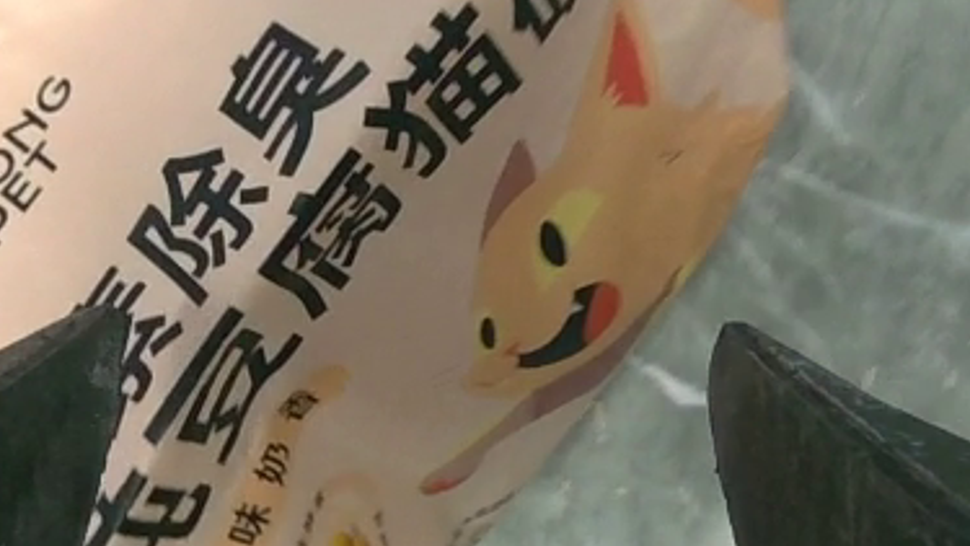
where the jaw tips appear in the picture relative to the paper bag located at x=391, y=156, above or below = Below
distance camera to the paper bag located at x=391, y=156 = 176mm
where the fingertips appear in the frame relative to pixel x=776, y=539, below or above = Above
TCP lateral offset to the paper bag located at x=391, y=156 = Left: 5mm
